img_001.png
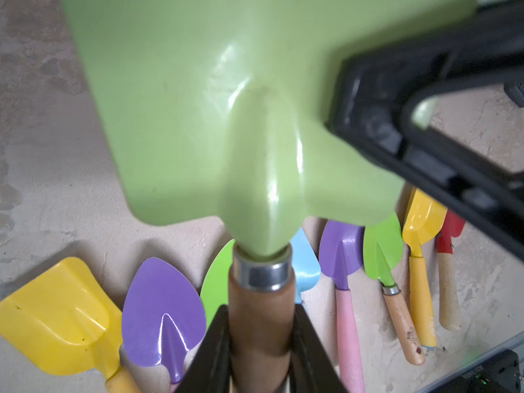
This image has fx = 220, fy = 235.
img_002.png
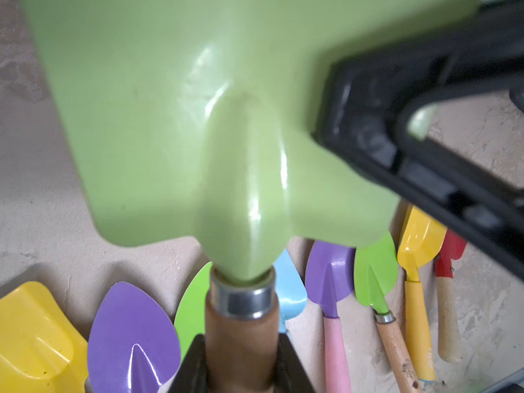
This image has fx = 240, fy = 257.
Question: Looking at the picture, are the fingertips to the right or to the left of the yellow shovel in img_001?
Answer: right

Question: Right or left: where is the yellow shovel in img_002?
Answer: left

